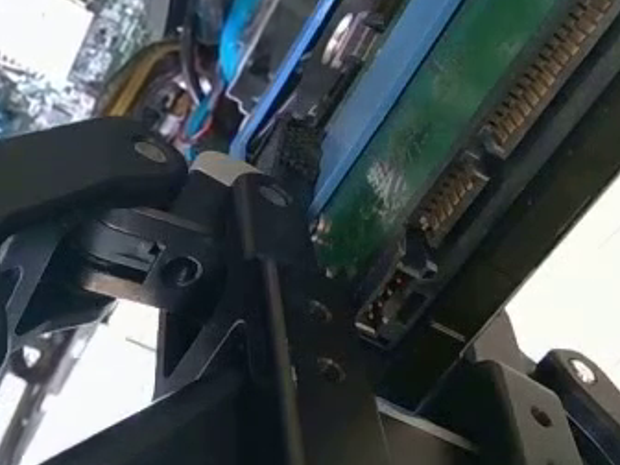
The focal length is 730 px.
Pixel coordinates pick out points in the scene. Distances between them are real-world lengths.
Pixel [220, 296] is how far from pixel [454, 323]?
1.4 inches

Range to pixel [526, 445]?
3.5 inches

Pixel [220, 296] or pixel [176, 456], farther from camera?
pixel [220, 296]

